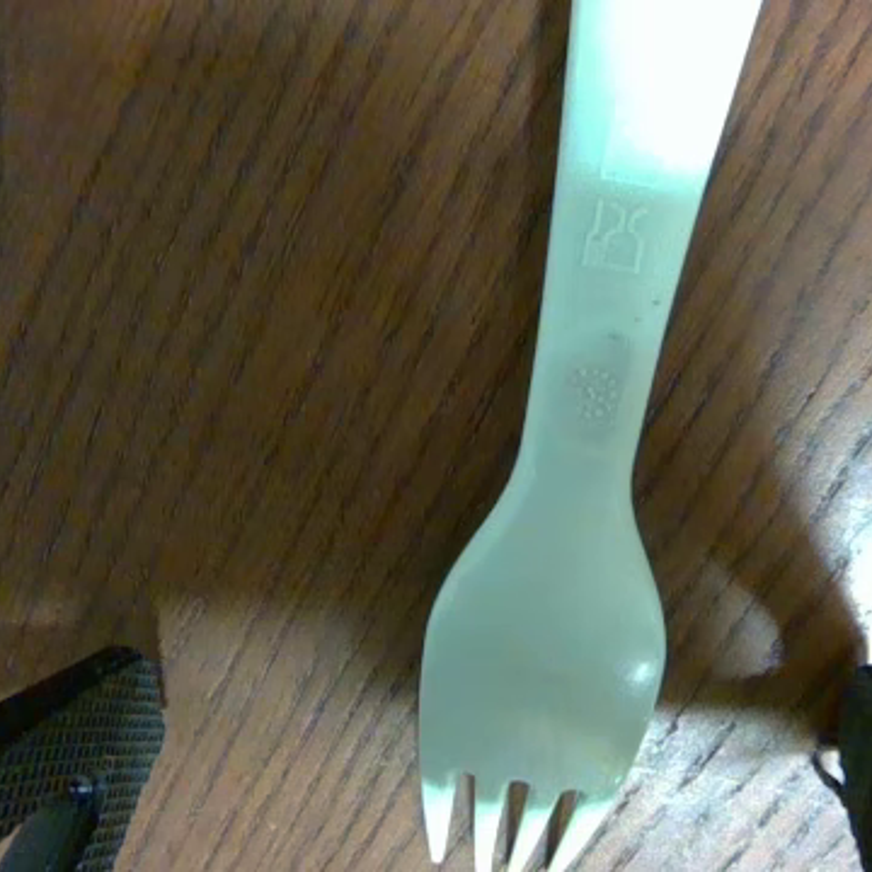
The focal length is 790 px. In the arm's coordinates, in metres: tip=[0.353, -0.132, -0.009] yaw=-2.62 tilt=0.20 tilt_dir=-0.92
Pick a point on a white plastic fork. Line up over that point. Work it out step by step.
White plastic fork: pixel (543, 643)
Where the gripper would land: (490, 721)
Gap right in the image ≈ 0.006 m
Gap up in the image ≈ 0.011 m
Image right, in the arm's axes = (cos(yaw), sin(yaw)) = (cos(-2.62), sin(-2.62)) = (-0.867, -0.498)
Image up, in the arm's axes = (-sin(yaw), cos(yaw)) = (0.498, -0.867)
Move = gap right × image right + gap up × image up = 0.006 × (-0.867, -0.498) + 0.011 × (0.498, -0.867) = (0.000, -0.013) m
New position = tip + move = (0.353, -0.132) + (0.000, -0.013) = (0.353, -0.145) m
Distance to move = √(0.000² + (-0.013)²) = 0.013 m
Lined up before the move (within 0.02 m)? 0.013 < 0.02, so yes
